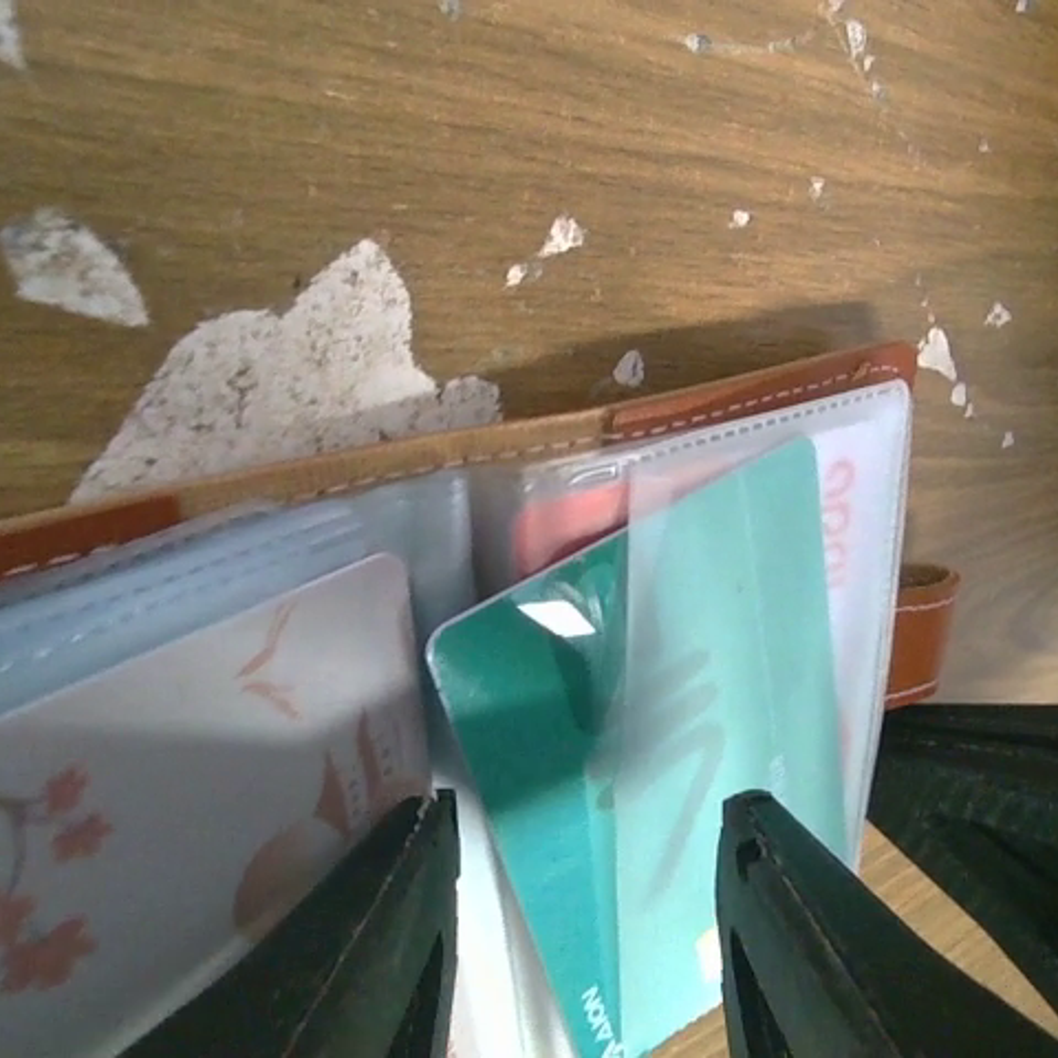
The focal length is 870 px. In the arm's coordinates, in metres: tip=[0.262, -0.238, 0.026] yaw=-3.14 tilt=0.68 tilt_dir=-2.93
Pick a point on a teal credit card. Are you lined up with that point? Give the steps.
Teal credit card: pixel (649, 682)
Where the gripper would land if lowered vertically: (553, 822)
Gap right in the picture ≈ 0.013 m
Gap up in the picture ≈ 0.015 m
Picture right, in the arm's axes = (cos(yaw), sin(yaw)) = (cos(-3.14), sin(-3.14)) = (-1.000, -0.002)
Picture up, in the arm's axes = (-sin(yaw), cos(yaw)) = (0.002, -1.000)
Move = gap right × picture right + gap up × picture up = 0.013 × (-1.000, -0.002) + 0.015 × (0.002, -1.000) = (-0.013, -0.015) m
Goal = tip + move = (0.262, -0.238) + (-0.013, -0.015) = (0.249, -0.253) m
Distance to move = √((-0.013)² + (-0.015)²) = 0.01985 m
Lined up (within 0.02 m)? 0.01985 < 0.02, so yes
